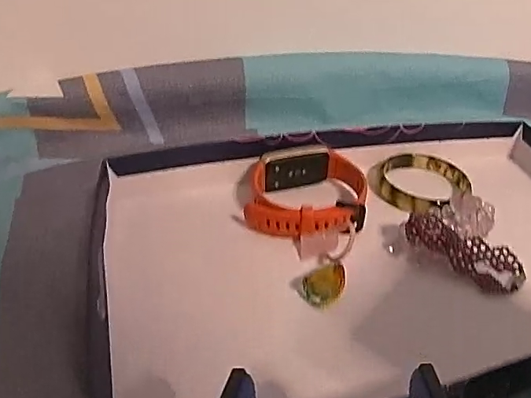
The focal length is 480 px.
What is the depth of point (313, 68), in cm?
36.7
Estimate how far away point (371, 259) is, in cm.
24.9
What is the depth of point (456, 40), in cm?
40.5
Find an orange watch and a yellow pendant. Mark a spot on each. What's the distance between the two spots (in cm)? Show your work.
Orange watch: at (302, 166), depth ≈ 28.3 cm
Yellow pendant: at (319, 286), depth ≈ 22.0 cm
Offset across the image ≈ 6.8 cm
Depth offset = 28.3 − 22.0 = 6.3 cm
Straight-line distance = √(offset across the image² + depth offset²) = √(6.8² + 6.3²) = 9.3 cm
